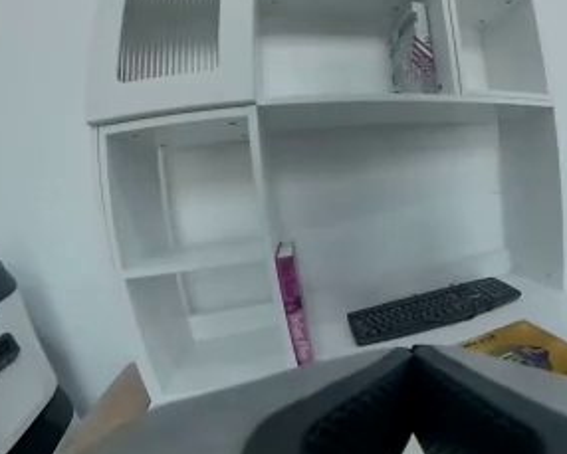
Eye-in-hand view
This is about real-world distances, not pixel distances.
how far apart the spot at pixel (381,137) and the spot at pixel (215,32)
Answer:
My estimate is 490 mm.
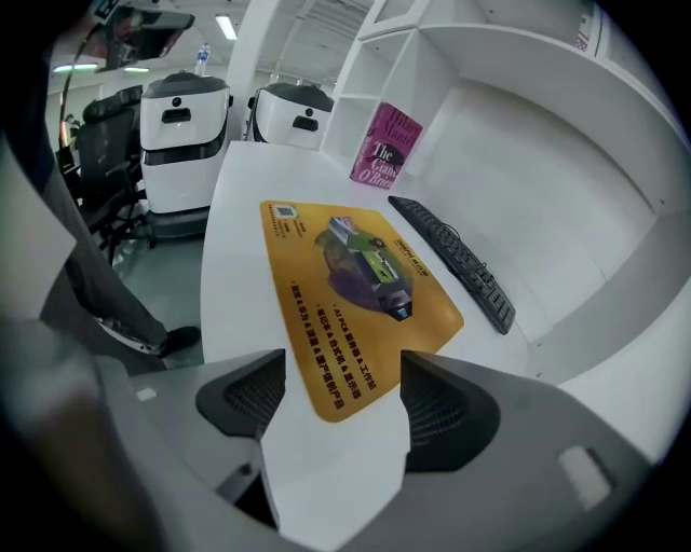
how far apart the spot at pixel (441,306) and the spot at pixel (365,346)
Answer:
My estimate is 149 mm.
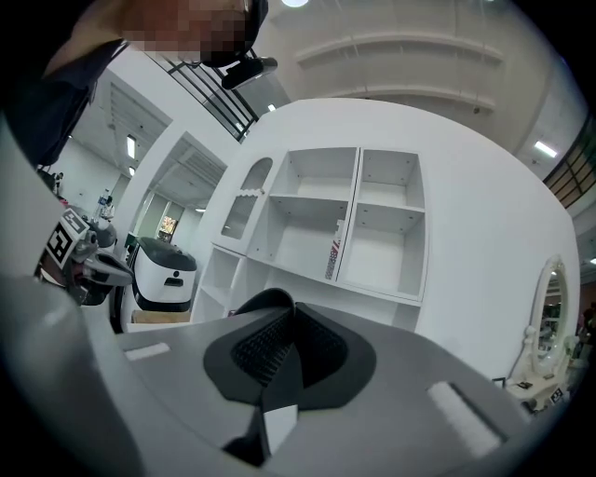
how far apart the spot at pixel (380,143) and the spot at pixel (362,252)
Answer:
My estimate is 797 mm.
